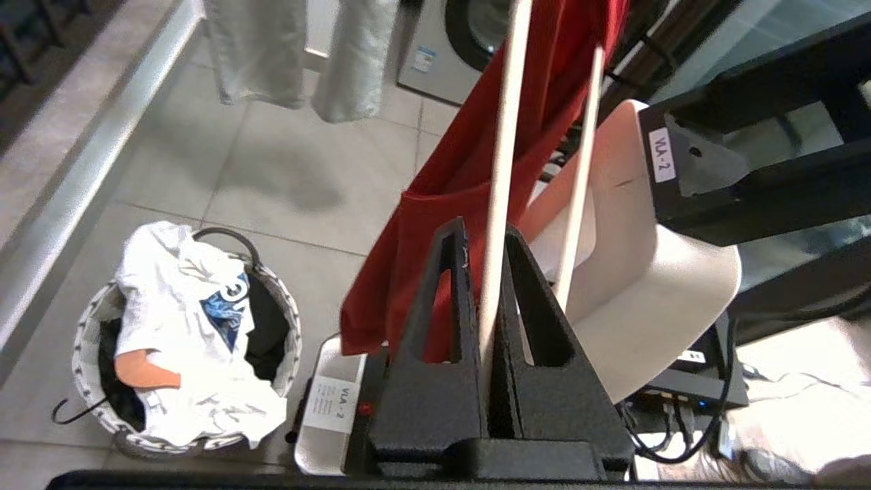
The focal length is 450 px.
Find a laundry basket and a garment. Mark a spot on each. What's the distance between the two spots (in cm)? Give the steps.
Laundry basket: at (104, 310), depth ≈ 79.7 cm
Garment: at (182, 283), depth ≈ 83.8 cm
Gap across the image ≈ 12.9 cm
Depth gap = 83.8 - 79.7 = 4.1 cm
Distance = √(gap across the image² + depth gap²) = √(12.9² + 4.1²) = 13.5 cm
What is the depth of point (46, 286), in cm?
94.3
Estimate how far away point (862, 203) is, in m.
0.202
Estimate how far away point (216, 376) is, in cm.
78.8
